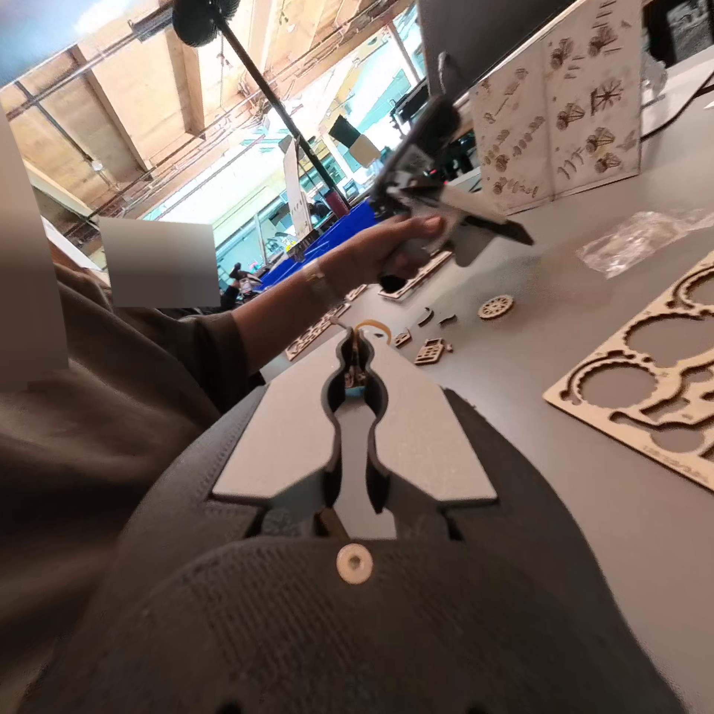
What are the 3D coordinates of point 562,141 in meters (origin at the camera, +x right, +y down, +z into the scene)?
(0.238, -0.249, 0.347)

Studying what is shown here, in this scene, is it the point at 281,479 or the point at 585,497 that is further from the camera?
the point at 585,497

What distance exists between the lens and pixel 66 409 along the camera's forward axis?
0.744 feet

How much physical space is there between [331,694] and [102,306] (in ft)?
1.29

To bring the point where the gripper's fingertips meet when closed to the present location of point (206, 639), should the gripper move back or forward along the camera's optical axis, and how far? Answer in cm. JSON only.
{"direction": "back", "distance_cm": 11.1}

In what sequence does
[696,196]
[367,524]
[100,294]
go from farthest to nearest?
1. [100,294]
2. [696,196]
3. [367,524]

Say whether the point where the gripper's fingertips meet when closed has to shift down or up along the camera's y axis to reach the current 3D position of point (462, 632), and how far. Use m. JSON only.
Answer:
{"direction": "down", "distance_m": 0.054}

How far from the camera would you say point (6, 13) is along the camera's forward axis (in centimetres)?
158.9

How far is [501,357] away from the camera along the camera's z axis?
0.24 m

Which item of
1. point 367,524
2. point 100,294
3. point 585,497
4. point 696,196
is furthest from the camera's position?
point 100,294

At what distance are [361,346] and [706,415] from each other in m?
0.15

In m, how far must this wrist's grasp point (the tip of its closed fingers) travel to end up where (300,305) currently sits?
0.24

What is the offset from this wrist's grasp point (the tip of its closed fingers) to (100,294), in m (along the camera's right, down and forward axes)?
(-0.284, -0.054, 0.178)

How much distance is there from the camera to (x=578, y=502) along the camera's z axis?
0.14 m

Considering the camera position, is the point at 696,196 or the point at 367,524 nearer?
the point at 367,524

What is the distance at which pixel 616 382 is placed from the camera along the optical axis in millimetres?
168

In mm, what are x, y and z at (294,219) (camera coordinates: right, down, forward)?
(-327, -724, 1573)

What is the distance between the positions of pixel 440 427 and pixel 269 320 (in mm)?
343

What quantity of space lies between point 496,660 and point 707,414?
16.3 centimetres

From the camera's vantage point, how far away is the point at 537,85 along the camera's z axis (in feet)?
1.13

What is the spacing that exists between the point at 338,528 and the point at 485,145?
1.617ft

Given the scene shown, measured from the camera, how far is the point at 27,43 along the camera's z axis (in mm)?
1641

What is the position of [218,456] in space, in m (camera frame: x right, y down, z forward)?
(-0.034, 0.024, 0.073)

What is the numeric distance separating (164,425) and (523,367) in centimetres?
31.3

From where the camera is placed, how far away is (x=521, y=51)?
35.9 cm

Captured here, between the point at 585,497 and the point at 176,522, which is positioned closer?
the point at 176,522

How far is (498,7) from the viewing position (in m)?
0.36
